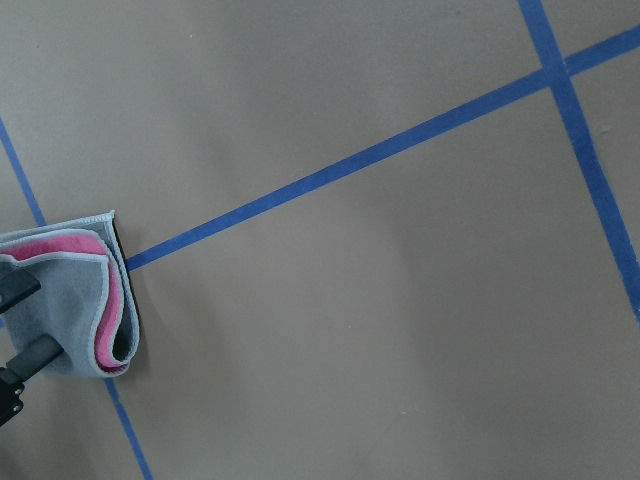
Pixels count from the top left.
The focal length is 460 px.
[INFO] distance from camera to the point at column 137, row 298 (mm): 371
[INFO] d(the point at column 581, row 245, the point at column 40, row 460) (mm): 507
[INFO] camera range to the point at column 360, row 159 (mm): 289
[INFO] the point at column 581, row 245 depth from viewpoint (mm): 254
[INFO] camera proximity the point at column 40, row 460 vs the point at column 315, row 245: point at column 315, row 245
